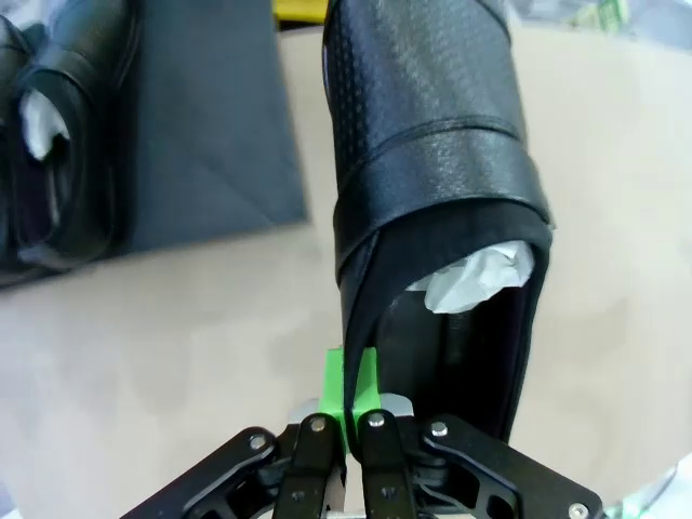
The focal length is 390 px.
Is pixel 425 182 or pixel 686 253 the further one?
pixel 686 253

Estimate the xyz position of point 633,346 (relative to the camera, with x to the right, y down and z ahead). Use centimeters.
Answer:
(32.9, 9.3, 36.3)

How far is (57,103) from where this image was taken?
177mm

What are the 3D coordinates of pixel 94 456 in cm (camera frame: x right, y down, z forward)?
(-27.4, 20.7, 32.7)

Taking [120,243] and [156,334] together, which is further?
[156,334]

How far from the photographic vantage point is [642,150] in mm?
383

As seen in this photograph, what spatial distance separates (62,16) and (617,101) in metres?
0.598

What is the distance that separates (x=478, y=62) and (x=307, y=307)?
0.279 meters

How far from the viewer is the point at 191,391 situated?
13.39 inches

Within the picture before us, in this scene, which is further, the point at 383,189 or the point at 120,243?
the point at 120,243

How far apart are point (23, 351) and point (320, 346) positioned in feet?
1.142

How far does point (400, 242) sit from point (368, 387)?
50 mm

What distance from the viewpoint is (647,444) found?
0.353m

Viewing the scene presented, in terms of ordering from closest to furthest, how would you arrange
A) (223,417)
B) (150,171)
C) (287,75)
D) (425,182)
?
(425,182), (150,171), (223,417), (287,75)

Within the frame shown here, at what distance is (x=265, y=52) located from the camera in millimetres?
270

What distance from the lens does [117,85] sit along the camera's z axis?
0.240 metres

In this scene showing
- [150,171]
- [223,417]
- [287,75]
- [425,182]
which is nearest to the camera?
[425,182]

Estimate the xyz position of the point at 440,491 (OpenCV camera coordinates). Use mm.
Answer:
(25, 61, 92)

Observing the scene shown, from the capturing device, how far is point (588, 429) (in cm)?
35.3

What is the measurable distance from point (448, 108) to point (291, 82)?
316mm

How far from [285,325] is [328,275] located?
0.060 metres

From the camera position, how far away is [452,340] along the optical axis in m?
0.152

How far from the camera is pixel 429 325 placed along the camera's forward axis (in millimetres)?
154
